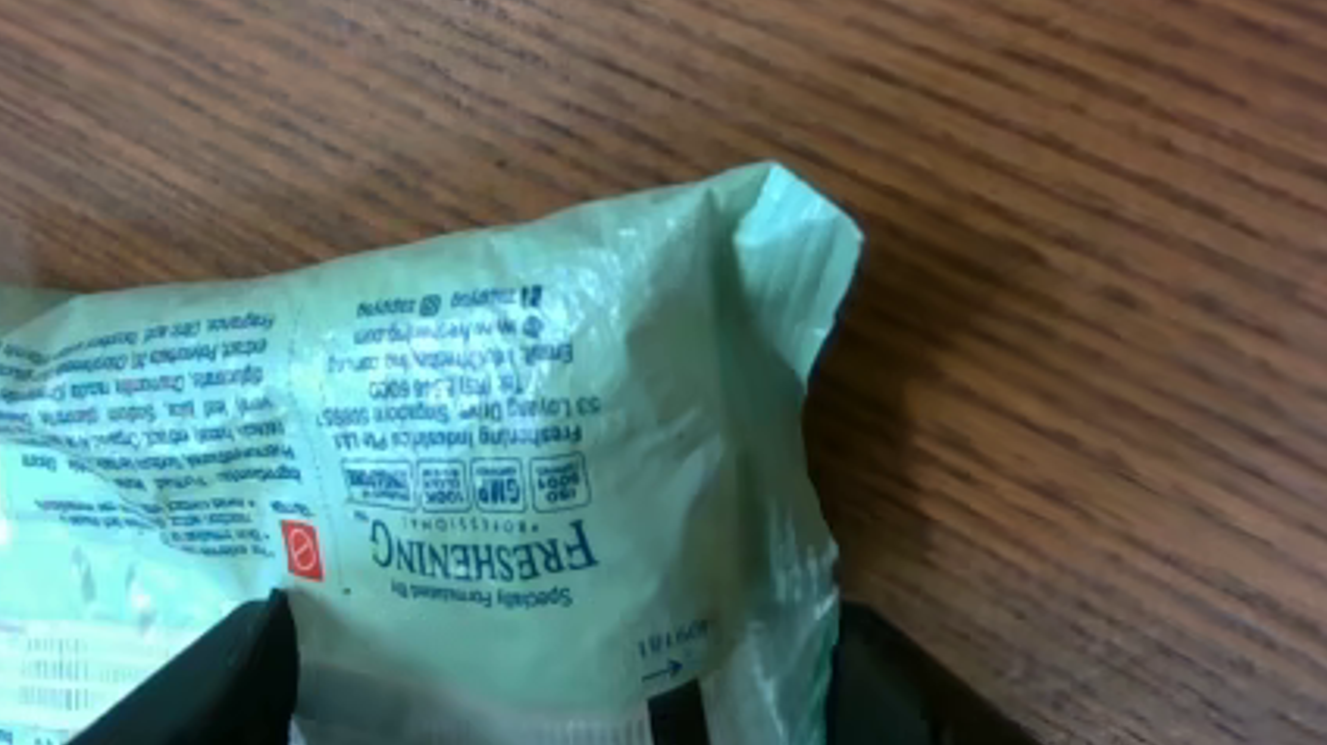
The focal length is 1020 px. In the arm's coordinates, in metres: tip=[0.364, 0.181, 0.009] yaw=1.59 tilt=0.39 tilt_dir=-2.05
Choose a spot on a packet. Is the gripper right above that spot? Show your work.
Packet: pixel (449, 433)
Spot straight below the gripper: (558, 651)
Offset right in the image ≈ -0.004 m
Offset up in the image ≈ 0.026 m
Image right, in the arm's axes = (cos(yaw), sin(yaw)) = (cos(1.59), sin(1.59)) = (-0.019, 1.000)
Image up, in the arm's axes = (-sin(yaw), cos(yaw)) = (-1.000, -0.019)
Move = offset right × image right + offset up × image up = -0.004 × (-0.019, 1.000) + 0.026 × (-1.000, -0.019) = (-0.026, -0.004) m
New position = tip + move = (0.364, 0.181) + (-0.026, -0.004) = (0.338, 0.177) m
Distance to move = √((-0.026)² + (-0.004)²) = 0.026 m
Lined up (within 0.02 m)? 0.026 ≥ 0.02, so no
